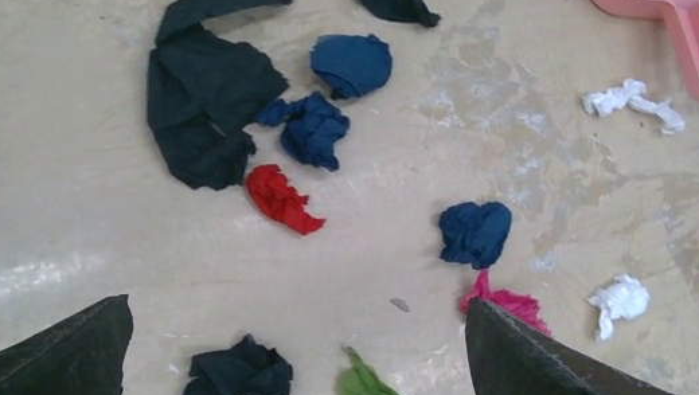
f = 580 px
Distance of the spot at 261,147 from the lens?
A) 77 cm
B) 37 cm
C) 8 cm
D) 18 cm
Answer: B
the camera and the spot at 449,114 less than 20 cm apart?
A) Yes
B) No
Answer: B
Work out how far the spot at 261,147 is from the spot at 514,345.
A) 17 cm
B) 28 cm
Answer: B
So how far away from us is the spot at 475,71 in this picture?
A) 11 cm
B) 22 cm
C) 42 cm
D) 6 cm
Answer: C
